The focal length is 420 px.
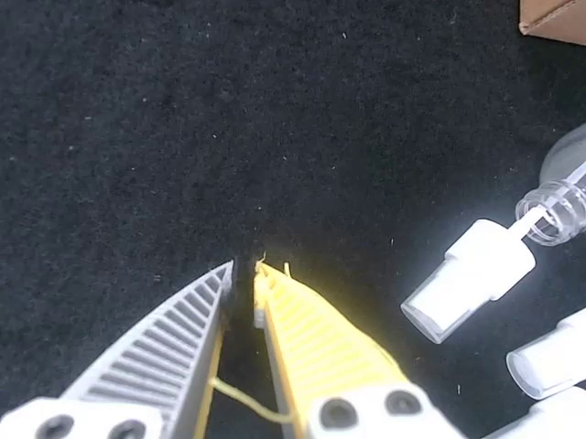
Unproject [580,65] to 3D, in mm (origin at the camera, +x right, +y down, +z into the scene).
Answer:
(117, -59, 163)

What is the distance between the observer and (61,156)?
12.6 cm

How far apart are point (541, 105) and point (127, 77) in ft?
0.488

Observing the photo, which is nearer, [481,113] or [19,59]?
[19,59]

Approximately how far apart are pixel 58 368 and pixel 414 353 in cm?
11.2

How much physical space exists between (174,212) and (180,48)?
53mm

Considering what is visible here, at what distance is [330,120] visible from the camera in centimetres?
14.1

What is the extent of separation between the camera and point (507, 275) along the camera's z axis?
5.14 inches

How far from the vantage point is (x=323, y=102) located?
14.1 centimetres

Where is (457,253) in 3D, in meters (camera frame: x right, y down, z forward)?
(0.058, 0.013, 0.140)

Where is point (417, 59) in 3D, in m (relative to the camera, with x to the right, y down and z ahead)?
(0.048, -0.056, 0.149)

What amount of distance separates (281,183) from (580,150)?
102mm

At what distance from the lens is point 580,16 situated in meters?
0.148

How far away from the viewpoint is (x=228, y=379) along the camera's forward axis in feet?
0.413

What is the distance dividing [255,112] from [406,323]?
0.087 meters

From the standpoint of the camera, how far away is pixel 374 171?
0.143 metres

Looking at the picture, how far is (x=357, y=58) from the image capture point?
14.4cm

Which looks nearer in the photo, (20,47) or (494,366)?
(20,47)

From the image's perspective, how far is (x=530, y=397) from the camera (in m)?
0.149
